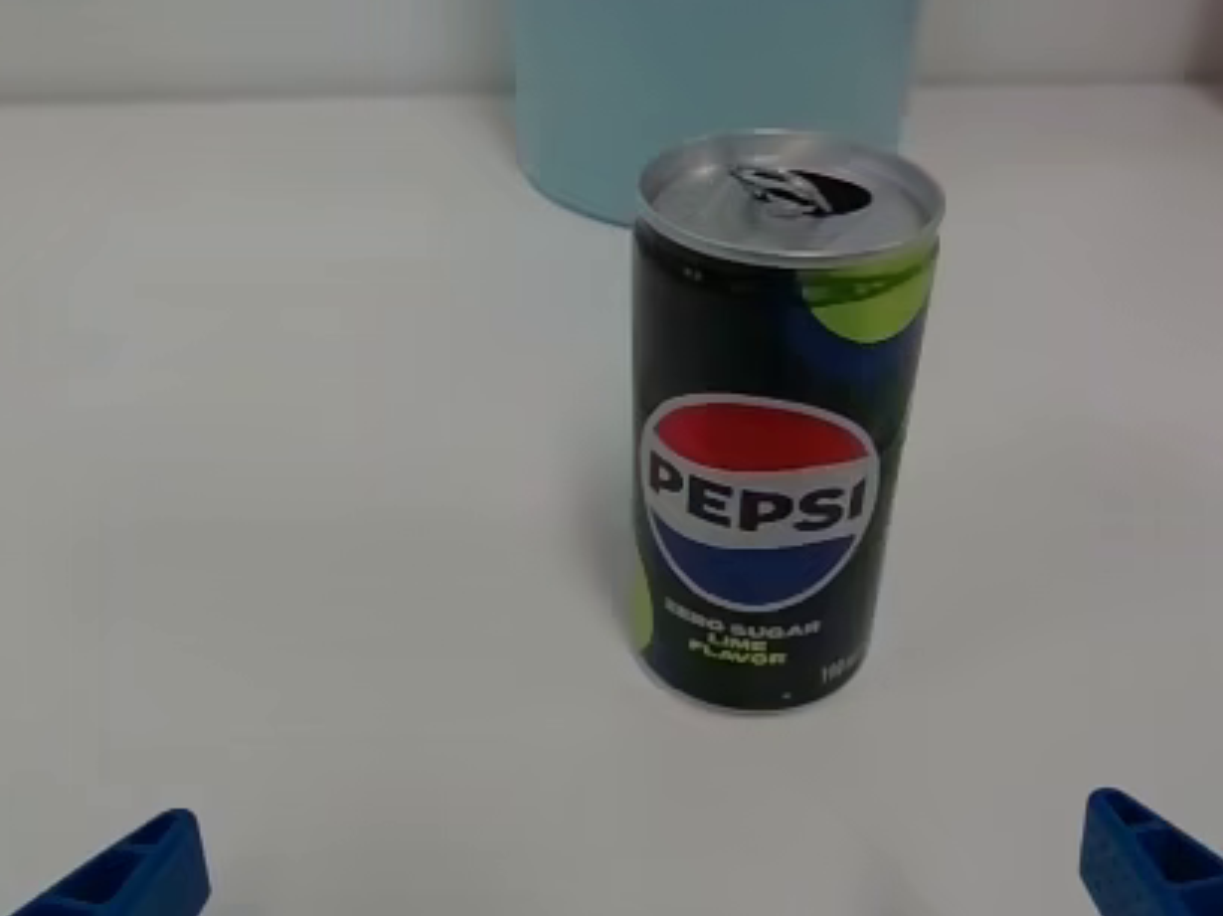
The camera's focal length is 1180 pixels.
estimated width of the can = 4.8 centimetres
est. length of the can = 11.2 centimetres
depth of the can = 18.4 centimetres
